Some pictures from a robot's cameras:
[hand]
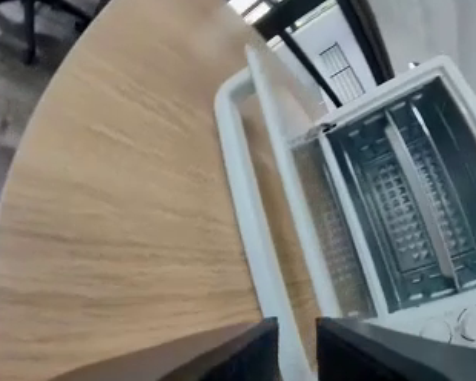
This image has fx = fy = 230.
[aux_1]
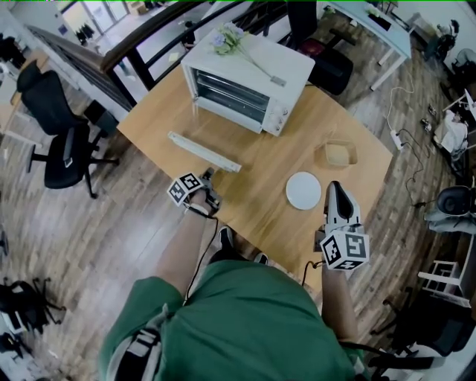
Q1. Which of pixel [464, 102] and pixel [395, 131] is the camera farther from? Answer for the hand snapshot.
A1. pixel [395, 131]

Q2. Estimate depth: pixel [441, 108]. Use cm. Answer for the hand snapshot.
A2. 25.2

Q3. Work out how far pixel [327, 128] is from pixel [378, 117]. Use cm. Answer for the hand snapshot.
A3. 8.6

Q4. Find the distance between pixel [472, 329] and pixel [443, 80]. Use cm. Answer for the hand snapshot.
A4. 36.5

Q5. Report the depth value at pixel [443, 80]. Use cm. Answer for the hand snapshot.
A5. 23.9

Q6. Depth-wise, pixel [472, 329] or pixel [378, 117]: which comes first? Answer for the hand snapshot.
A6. pixel [472, 329]

